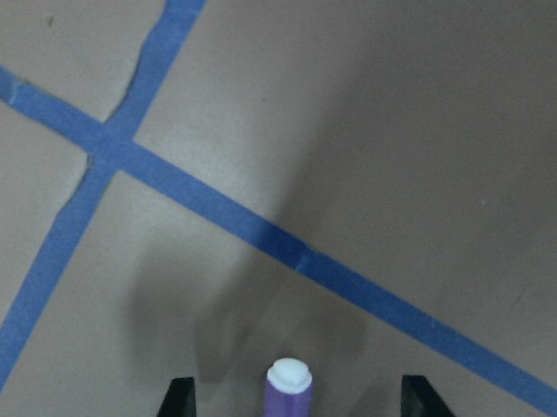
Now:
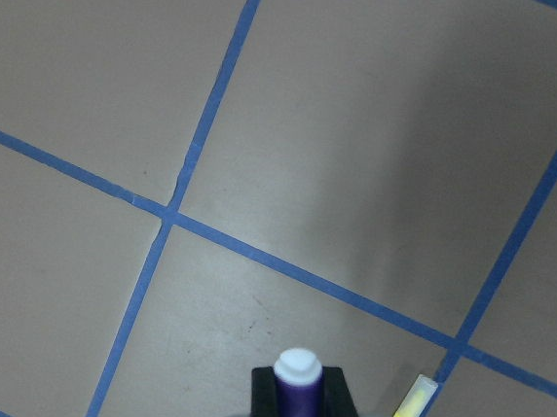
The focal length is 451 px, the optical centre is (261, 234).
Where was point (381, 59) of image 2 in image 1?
out of view
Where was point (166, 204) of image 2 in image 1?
[103, 117]
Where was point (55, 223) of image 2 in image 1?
out of view
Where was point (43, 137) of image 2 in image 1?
out of view
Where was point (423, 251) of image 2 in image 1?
out of view
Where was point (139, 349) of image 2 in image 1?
out of view
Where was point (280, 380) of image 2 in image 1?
on the gripper
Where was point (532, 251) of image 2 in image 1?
out of view
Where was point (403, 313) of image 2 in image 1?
out of view
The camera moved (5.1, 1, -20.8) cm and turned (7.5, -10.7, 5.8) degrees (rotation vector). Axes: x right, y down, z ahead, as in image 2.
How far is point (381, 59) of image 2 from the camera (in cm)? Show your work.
Match in image 1: out of view, so can't triangulate
Depth ~ 31.5 cm
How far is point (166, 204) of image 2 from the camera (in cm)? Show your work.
Match in image 1: (103, 117)
Lens distortion: small
Corrected for the turn = (103, 117) rotated by (-7.5, 10.7, -5.8) degrees = (188, 193)
Parallax in x = 188 - 166 = 22 px
Pixels from centre = 188 - 261 = -73 px
Depth = (focal length * move right - pixels from centre * move ahead) / parallax = (451 * 5.1 - (-73) * (-20.8)) / 22 = (2300.1 - 1518.4) / 22 = 781.7 / 22 = 35.5 cm
